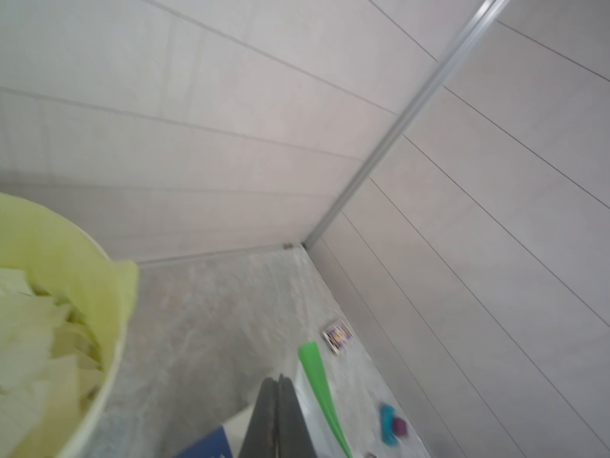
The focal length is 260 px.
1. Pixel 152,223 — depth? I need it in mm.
499
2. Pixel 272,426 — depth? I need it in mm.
65
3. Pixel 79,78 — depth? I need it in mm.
284
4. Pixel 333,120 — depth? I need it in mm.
564
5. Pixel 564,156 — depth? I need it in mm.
514
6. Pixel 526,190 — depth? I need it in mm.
548
